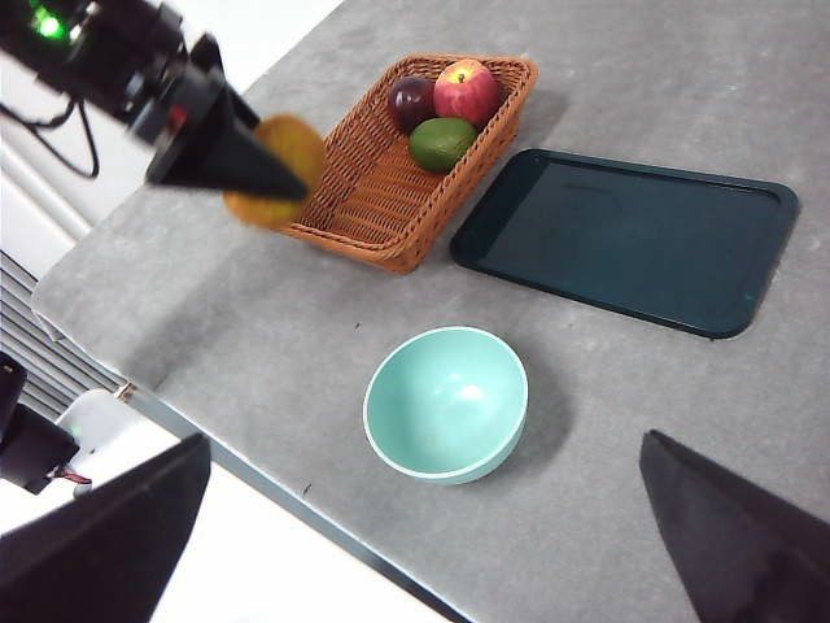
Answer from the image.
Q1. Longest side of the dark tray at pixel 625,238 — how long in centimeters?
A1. 26.8 centimeters

